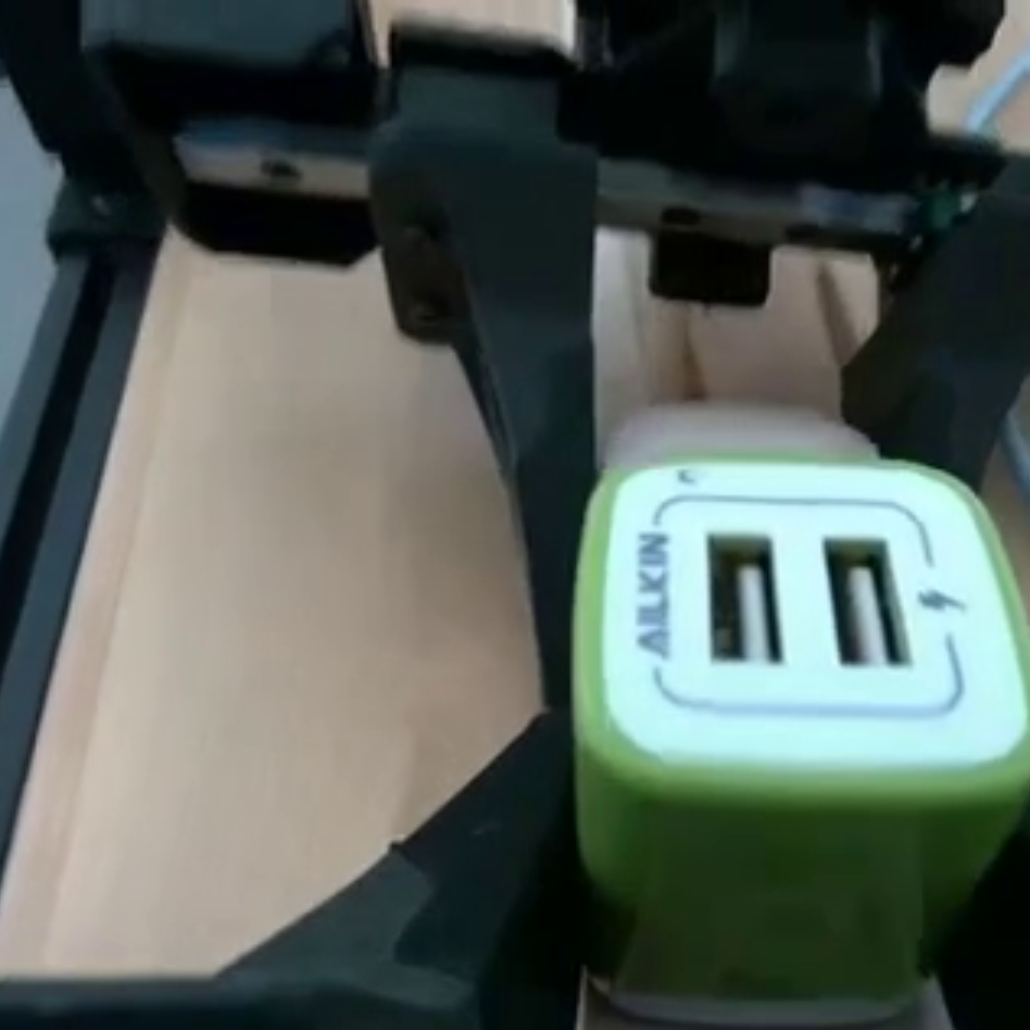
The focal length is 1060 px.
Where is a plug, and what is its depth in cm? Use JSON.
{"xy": [809, 702], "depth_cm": 6.8}
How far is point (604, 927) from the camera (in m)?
0.08
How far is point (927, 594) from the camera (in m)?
0.07
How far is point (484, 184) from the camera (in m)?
0.14
